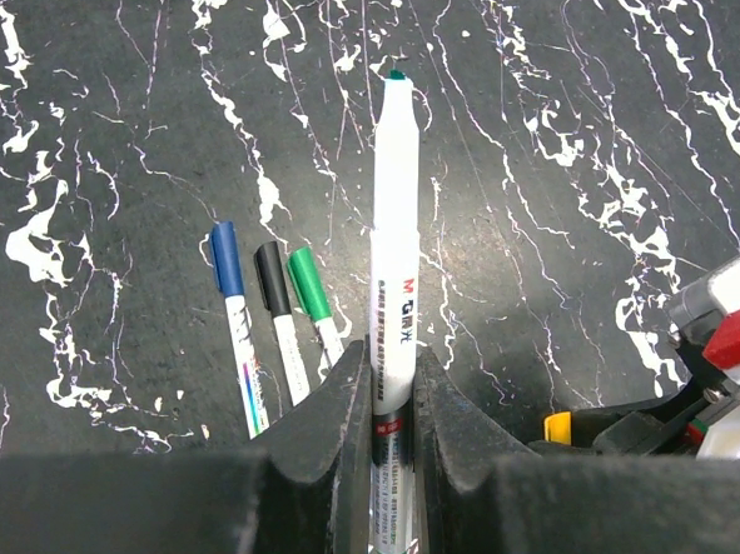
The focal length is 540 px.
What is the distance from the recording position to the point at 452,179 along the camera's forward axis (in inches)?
13.08

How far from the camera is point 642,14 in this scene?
0.370 m

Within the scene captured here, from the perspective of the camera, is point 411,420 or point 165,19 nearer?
point 411,420

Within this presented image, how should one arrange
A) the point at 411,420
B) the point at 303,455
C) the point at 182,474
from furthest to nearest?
the point at 411,420 > the point at 303,455 > the point at 182,474

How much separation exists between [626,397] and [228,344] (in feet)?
0.782

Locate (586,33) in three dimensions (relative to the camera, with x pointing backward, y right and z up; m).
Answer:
(-0.362, 0.148, 0.167)

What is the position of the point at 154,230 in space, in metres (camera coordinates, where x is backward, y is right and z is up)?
(-0.306, -0.118, 0.026)

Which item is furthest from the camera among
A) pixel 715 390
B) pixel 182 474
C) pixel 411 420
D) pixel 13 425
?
pixel 13 425

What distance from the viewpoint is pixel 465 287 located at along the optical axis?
32.1cm

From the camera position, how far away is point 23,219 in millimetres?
299

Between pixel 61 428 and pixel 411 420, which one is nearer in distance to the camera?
pixel 411 420

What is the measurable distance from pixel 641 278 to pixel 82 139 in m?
0.344

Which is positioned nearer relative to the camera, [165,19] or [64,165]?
[64,165]

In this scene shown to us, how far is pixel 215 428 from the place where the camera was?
0.292 metres

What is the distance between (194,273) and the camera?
305mm

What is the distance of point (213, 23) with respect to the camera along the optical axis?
331 mm

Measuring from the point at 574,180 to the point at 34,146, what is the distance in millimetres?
317

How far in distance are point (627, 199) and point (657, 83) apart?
0.297 feet

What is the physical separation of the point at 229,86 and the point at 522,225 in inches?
7.67

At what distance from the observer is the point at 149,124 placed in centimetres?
31.6

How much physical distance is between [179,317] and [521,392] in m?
0.199

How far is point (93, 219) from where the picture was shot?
0.996ft

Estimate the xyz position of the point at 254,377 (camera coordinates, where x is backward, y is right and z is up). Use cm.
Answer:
(-29.3, -6.1, -5.4)
